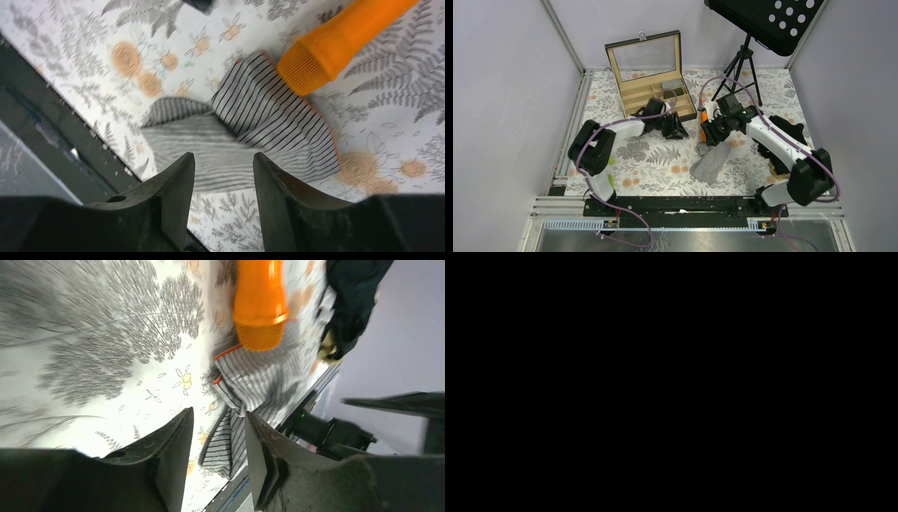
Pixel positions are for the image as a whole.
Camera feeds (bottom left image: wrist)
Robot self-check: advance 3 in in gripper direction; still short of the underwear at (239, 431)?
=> Nope
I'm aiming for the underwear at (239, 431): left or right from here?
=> For the underwear at (239, 431), it's right.
